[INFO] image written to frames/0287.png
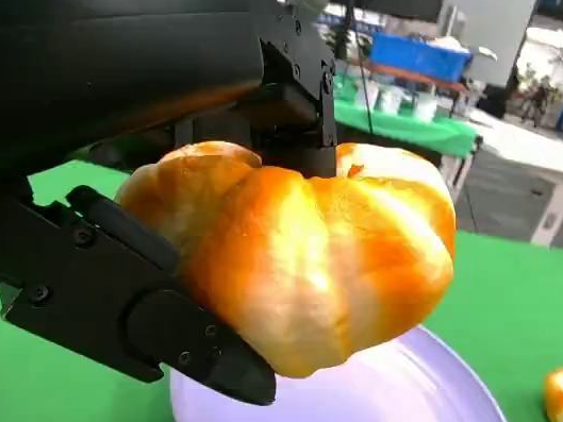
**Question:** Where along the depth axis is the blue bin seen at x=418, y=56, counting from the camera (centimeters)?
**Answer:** I'd say 104.5 cm.

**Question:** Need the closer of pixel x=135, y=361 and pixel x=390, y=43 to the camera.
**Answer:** Should be pixel x=135, y=361.

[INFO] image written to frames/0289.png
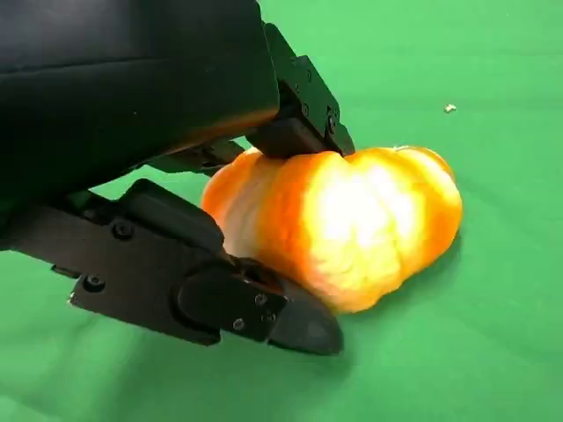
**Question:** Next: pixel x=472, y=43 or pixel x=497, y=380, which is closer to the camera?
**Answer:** Pixel x=497, y=380 is nearer.

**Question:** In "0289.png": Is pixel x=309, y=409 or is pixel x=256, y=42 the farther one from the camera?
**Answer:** I think pixel x=309, y=409.

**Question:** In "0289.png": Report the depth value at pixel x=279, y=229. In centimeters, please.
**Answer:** Estimated at 11.0 cm.

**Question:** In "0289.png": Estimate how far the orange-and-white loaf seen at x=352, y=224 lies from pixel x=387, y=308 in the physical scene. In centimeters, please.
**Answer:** It comes to 4.2 cm.

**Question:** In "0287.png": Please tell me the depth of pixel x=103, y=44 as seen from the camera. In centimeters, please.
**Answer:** Somewhere near 6.0 cm.

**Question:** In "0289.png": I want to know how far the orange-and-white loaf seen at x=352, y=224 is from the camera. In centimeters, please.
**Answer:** The depth is 11.1 cm.

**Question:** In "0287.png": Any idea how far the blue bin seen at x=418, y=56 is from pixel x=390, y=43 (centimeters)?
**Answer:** Looks like 7.7 cm.

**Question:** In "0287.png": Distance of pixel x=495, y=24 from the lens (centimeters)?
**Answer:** The depth is 128.8 cm.

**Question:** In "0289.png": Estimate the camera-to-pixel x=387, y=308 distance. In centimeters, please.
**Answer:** The depth is 13.2 cm.

